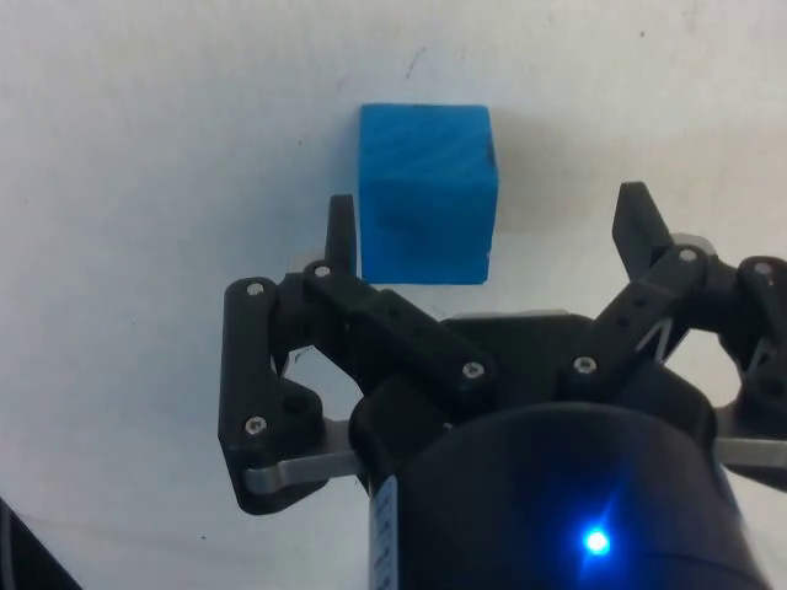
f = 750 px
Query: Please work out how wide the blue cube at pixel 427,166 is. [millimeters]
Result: 47mm.
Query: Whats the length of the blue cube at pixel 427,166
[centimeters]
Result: 6.8cm.
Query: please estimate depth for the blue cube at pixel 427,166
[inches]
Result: 10.2in.
